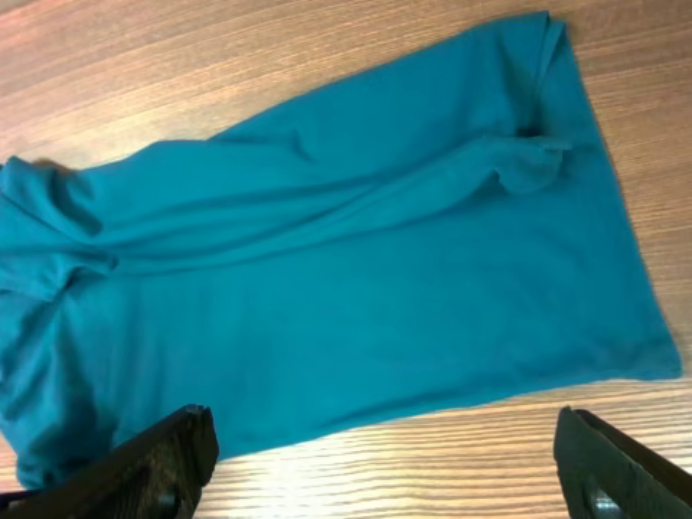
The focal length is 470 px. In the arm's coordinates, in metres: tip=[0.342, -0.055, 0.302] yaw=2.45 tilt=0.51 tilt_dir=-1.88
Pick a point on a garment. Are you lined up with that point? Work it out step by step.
Garment: at (352, 265)
Where the gripper would land: (460, 315)
Gap right in the image ≈ -0.097 m
Gap up in the image ≈ 0.042 m
Image right, in the arm's axes = (cos(yaw), sin(yaw)) = (cos(2.45), sin(2.45)) = (-0.770, 0.638)
Image up, in the arm's axes = (-sin(yaw), cos(yaw)) = (-0.638, -0.770)
Move = gap right * image right + gap up * image up = -0.097 * (-0.770, 0.638) + 0.042 * (-0.638, -0.770) = (0.048, -0.094) m
New position = tip + move = (0.342, -0.055) + (0.048, -0.094) = (0.390, -0.149) m
Distance to move = sqrt(0.048^2 + (-0.094)^2) = 0.106 m
Lined up (within 0.02 m)? 0.106 >= 0.02, so no
